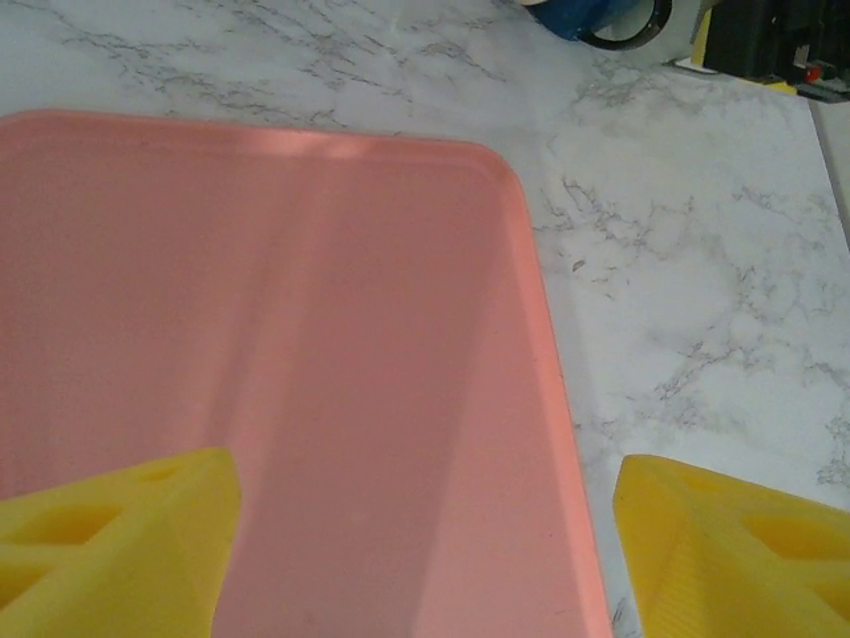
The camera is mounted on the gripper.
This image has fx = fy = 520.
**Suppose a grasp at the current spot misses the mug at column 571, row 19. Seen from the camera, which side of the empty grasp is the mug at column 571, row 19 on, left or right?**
right

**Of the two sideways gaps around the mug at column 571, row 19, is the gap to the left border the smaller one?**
no

